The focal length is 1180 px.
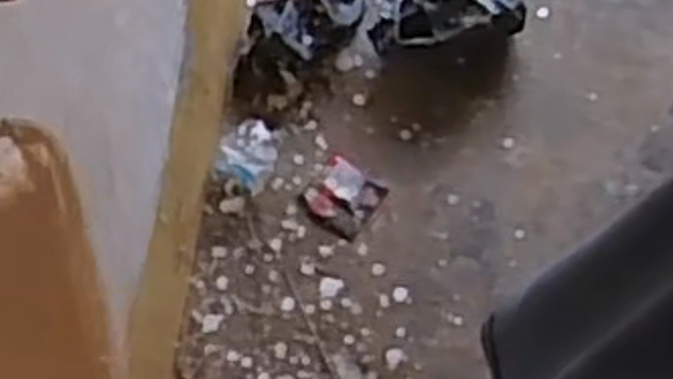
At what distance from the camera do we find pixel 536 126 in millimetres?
1583

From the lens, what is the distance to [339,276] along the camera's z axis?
152.2cm

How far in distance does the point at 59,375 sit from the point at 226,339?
1077 millimetres

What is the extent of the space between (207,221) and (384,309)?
25.8 cm

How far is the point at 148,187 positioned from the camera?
52.45 inches

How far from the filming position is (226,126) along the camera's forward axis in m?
1.560

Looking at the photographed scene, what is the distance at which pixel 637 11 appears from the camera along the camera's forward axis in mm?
1620

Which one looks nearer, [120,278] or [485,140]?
[120,278]

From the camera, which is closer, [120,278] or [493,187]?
[120,278]

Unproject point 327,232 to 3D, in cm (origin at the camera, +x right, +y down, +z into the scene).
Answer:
(-1.2, 5.5, 154.1)

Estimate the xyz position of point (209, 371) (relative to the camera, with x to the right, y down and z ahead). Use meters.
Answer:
(-0.158, 0.228, 1.477)

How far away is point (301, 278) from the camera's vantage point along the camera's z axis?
152.3cm

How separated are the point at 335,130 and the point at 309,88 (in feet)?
0.222

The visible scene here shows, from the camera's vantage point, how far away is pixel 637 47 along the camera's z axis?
1611 millimetres

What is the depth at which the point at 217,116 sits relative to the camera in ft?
4.903

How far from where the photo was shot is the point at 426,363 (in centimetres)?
147.4

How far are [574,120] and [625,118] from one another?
2.67 inches

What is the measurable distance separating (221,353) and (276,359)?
0.228 ft

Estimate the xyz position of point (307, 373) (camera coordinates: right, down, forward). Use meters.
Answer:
(-0.037, 0.231, 1.480)

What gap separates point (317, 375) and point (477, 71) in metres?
0.475

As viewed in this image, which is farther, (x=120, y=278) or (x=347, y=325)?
(x=347, y=325)
